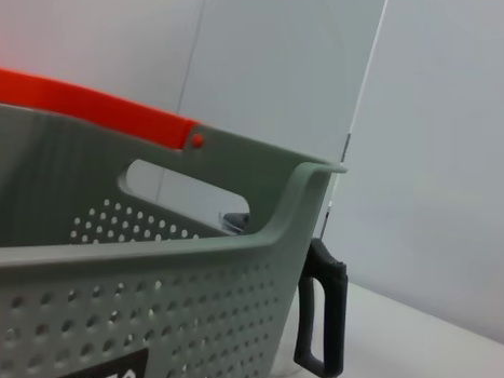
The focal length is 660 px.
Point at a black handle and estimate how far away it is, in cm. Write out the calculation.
Pixel: (322, 267)
Endpoints: (318, 376), (324, 245)
Size in pixels = sqrt((324 - 318)^2 + (376 - 245)^2) = 131 px
Actual size ≈ 10.3 cm
Depth = focal length * actual size / size in pixels = 660 * 10.3 / 131 = 51.9 cm
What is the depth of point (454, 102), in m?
0.884
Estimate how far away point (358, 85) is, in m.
0.939
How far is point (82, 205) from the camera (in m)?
0.478
